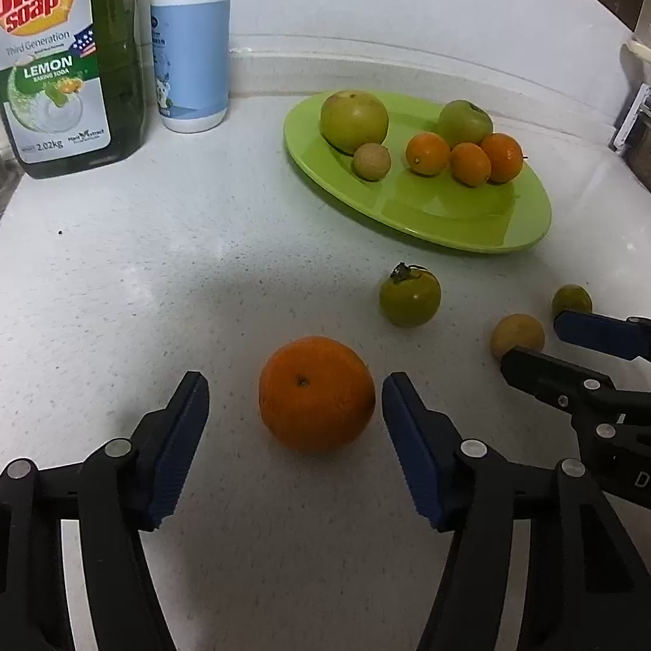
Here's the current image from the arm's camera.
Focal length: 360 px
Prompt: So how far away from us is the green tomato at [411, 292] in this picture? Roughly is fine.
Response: 6 in

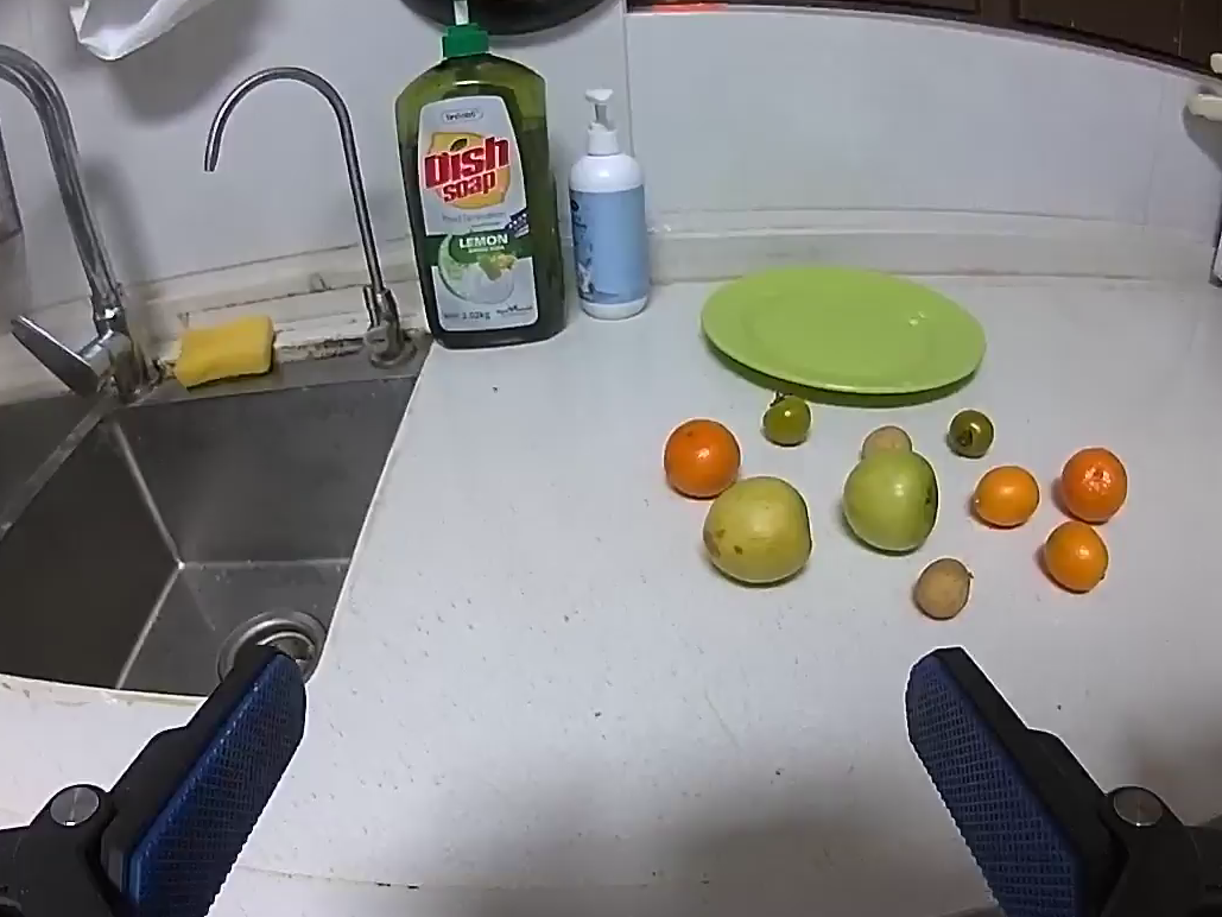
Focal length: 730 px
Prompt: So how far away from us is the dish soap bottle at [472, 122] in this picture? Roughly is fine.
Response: 18 in

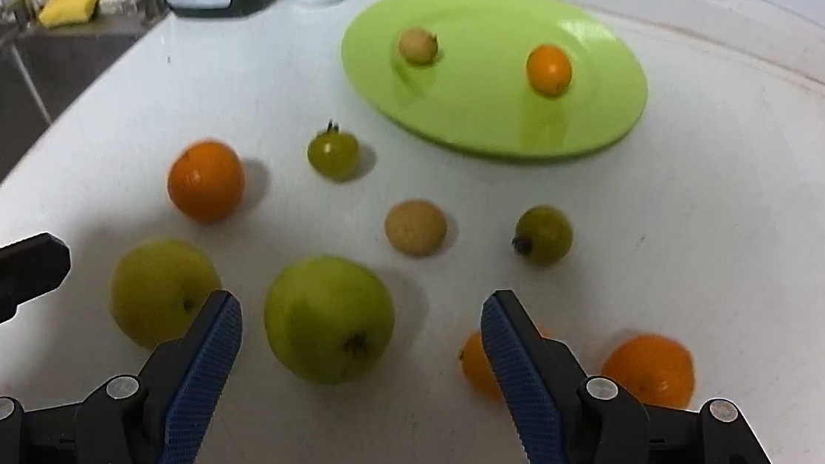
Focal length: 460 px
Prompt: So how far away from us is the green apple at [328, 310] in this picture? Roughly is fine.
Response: 6 in

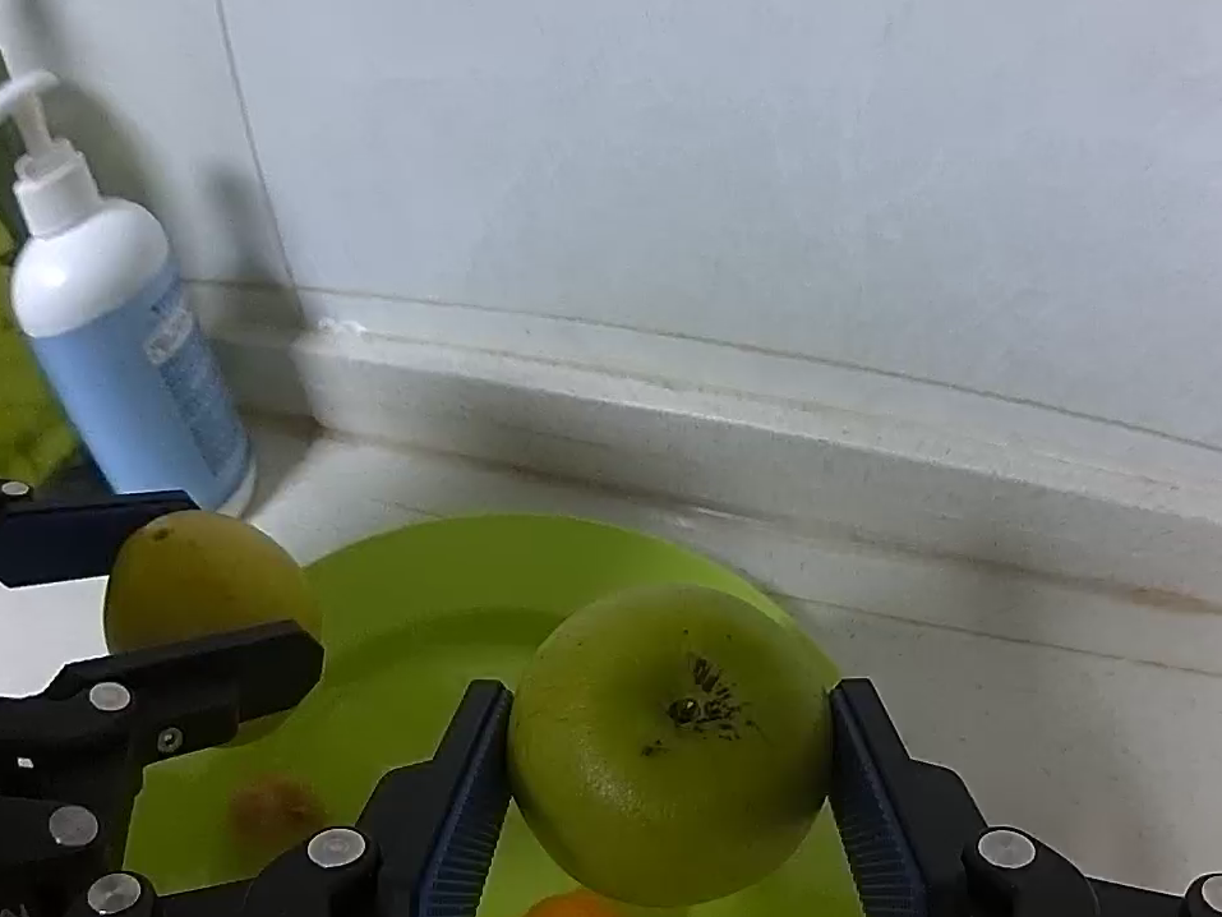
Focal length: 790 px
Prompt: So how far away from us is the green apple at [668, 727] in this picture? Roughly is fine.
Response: 4 in

